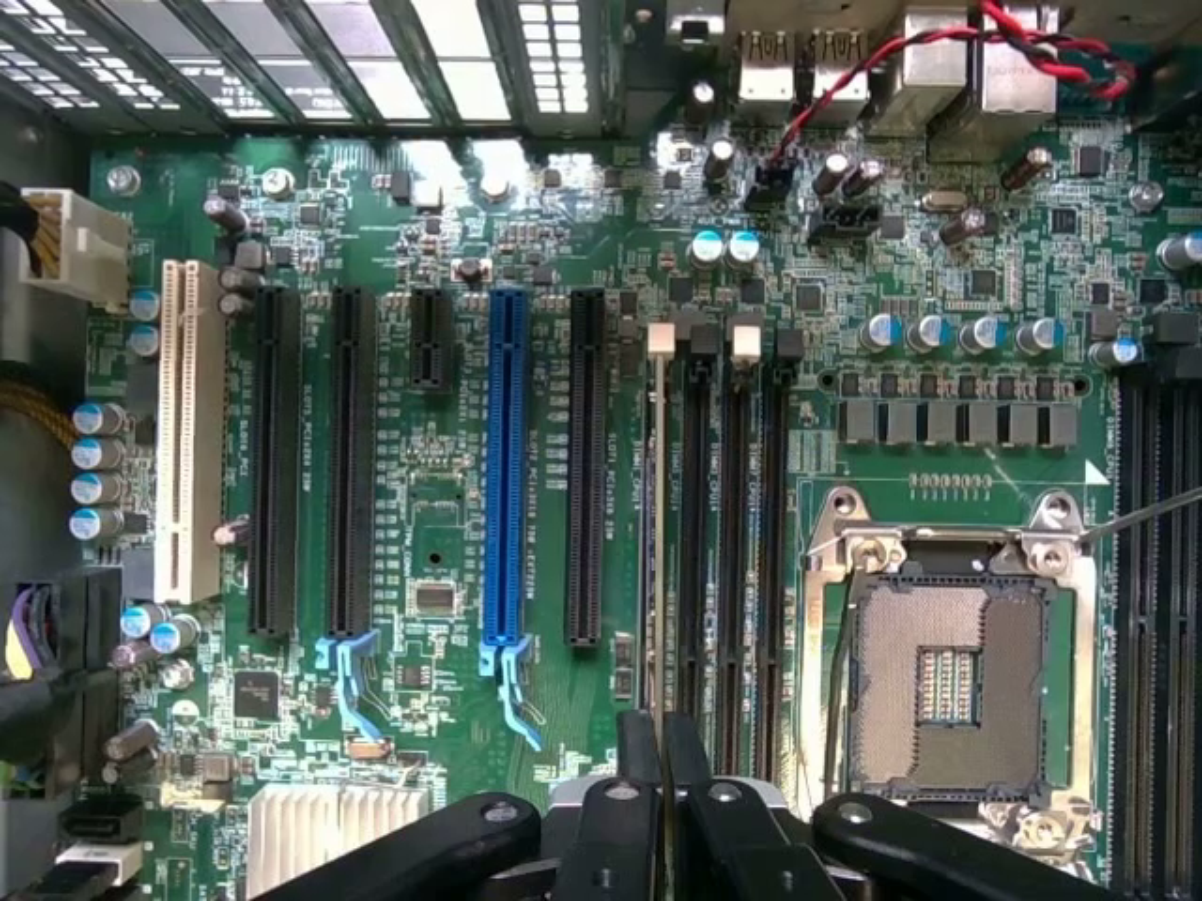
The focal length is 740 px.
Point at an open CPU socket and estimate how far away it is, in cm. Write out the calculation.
Location: (947, 687)
Opposite edges: (801, 667), (1094, 672)
Size in pixels = √((1094 - 801)² + (672 - 667)²) = 293 px
Actual size ≈ 7.7 cm
Distance = focal length × actual size / size in pixels = 740 × 7.7 / 293 = 19.4 cm
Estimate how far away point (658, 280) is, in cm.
19.6
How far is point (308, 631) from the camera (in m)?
0.197
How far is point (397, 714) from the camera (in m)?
0.196
